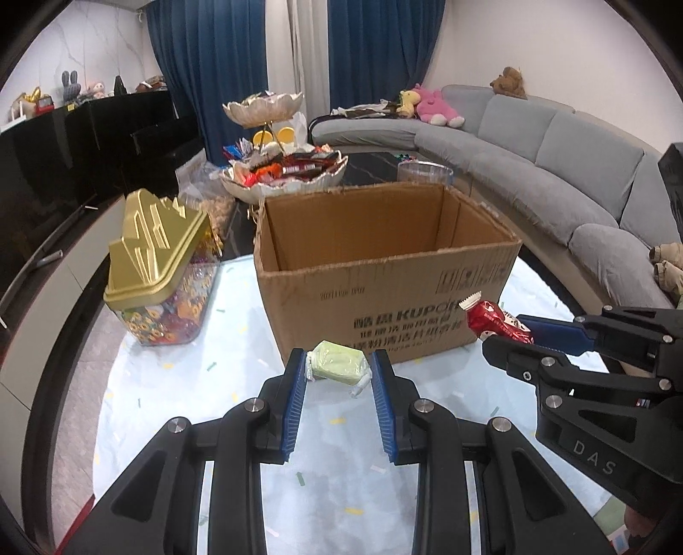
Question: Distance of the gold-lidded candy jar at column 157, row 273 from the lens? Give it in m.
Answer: approximately 0.256 m

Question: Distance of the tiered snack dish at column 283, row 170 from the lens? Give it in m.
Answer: approximately 0.475 m

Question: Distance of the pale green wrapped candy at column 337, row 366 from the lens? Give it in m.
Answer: approximately 0.115 m

